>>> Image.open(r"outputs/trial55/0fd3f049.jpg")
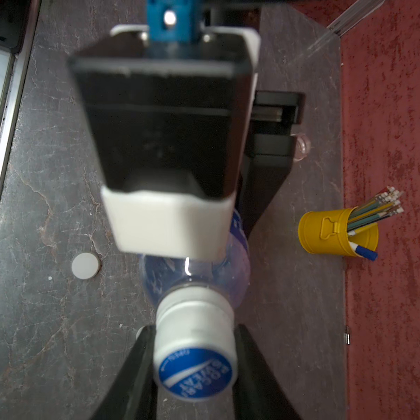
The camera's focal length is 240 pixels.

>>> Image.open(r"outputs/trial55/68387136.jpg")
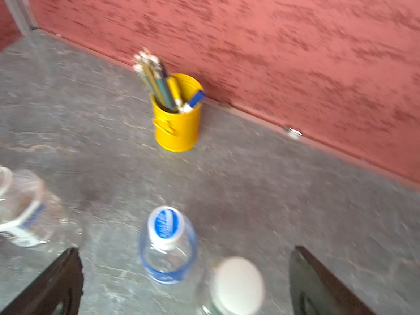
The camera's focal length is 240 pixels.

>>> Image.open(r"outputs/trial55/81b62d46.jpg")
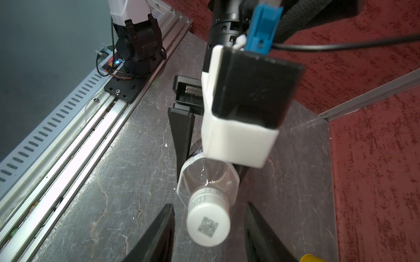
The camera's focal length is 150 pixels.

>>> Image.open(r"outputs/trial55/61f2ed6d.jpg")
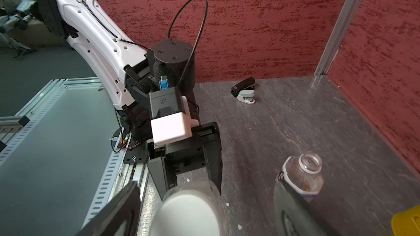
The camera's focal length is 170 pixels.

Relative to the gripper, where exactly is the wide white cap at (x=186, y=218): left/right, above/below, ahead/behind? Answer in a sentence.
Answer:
The fingertips will meet the wide white cap at (x=186, y=218) after a gripper-frame move of 1.0 cm to the left, 0.6 cm down and 1.1 cm back.
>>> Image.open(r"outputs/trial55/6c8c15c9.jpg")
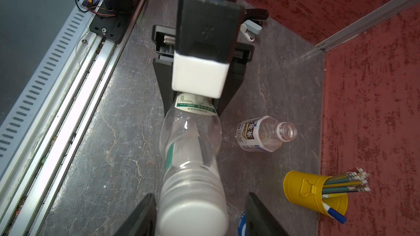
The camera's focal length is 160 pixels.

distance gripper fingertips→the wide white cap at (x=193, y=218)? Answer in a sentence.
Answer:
From the end effector fingertips to the wide white cap at (x=193, y=218) it is 1.5 cm.
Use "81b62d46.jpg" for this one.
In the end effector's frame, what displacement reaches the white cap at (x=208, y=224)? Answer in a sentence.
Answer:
The TCP reaches the white cap at (x=208, y=224) after a tool-frame translation of 0.0 cm to the left, 0.5 cm down and 0.5 cm back.
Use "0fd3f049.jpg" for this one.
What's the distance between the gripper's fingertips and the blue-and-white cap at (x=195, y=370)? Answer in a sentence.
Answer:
The gap between the jaw tips and the blue-and-white cap at (x=195, y=370) is about 2.2 cm.
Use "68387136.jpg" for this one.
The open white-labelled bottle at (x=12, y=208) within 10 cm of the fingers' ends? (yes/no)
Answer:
no
